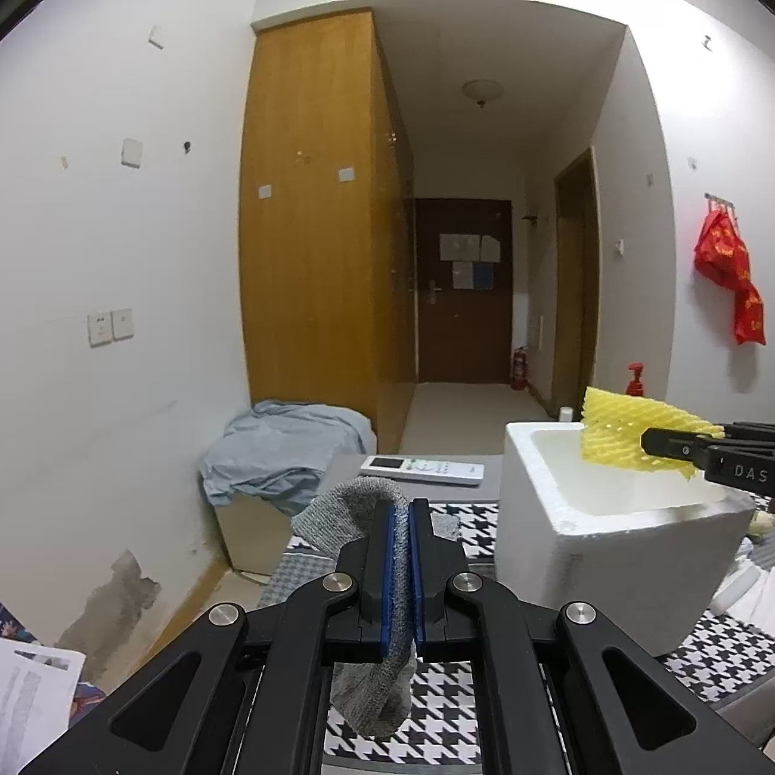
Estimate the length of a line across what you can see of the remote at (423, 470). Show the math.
Real size ≈ 19.1 cm
Opposite edges: (362, 465), (482, 475)
Apparent size = √((482 - 362)² + (475 - 465)²) = 120 px
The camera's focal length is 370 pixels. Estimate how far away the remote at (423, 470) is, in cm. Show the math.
Distance from the camera = focal length · real size / apparent size = 370 · 19.1 / 120 = 58.9 cm
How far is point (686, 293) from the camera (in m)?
1.130
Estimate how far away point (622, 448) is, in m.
0.218
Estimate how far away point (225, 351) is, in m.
1.363
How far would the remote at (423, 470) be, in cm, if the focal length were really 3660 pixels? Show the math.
Distance from the camera = focal length · real size / apparent size = 3660 · 19.1 / 120 = 582.5 cm
